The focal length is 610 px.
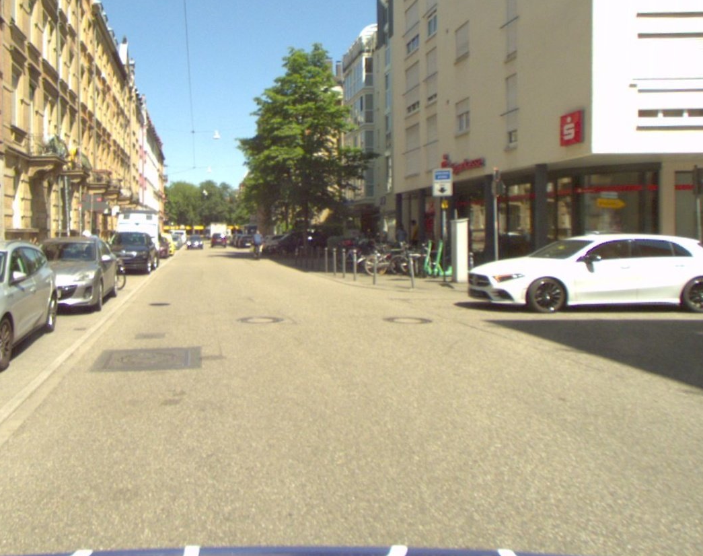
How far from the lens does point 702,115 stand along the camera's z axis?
55.9 feet

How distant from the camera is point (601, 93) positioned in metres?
16.5

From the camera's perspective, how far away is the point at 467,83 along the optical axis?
23580 mm

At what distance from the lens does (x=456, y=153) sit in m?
24.6

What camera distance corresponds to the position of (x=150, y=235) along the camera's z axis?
2312cm

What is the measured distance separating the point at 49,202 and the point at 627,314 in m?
22.1

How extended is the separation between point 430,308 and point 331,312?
2.34 metres

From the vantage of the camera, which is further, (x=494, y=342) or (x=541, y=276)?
(x=541, y=276)

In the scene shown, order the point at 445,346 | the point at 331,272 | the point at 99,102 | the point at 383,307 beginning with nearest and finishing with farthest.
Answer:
the point at 445,346
the point at 383,307
the point at 331,272
the point at 99,102

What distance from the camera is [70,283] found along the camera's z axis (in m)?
10.2

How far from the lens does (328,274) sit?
23.4 metres

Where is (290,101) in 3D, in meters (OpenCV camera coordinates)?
(-3.77, -10.25, 35.46)

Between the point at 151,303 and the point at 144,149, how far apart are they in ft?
202

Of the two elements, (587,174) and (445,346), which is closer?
(445,346)

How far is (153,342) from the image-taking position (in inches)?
343

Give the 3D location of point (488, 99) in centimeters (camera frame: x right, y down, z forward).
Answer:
(423, -602, 2213)

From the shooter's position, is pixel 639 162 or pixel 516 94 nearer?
pixel 639 162

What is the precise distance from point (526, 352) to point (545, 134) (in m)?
11.4

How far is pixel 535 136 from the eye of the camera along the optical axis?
19.4m

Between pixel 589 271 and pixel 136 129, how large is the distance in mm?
54954

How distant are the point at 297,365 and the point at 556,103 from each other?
13649 millimetres

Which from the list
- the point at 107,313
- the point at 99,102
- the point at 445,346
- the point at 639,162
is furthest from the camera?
the point at 99,102

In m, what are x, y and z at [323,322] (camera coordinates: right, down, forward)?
(-0.62, 0.78, 11.10)
